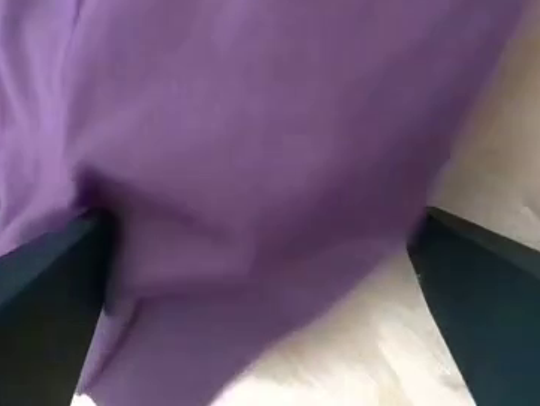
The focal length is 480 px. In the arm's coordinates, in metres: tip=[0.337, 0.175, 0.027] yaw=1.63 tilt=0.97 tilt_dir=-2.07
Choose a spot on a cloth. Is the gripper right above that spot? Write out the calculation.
Cloth: pixel (226, 68)
Going straight down, the gripper lands at: (259, 224)
Error right in the picture ≈ 0.002 m
Error up in the picture ≈ 0.034 m
Picture right, in the arm's axes = (cos(yaw), sin(yaw)) = (cos(1.63), sin(1.63)) = (-0.059, 0.998)
Picture up, in the arm's axes = (-sin(yaw), cos(yaw)) = (-0.998, -0.059)
Move = error right · picture right + error up · picture up = 0.002 · (-0.059, 0.998) + 0.034 · (-0.998, -0.059) = (-0.034, 0.000) m
Target = tip + move = (0.337, 0.175) + (-0.034, 0.000) = (0.303, 0.175) m
Length of the move = √((-0.034)² + 0.000²) = 0.034 m
Lined up (within 0.02 m)? 0.034 ≥ 0.02, so no
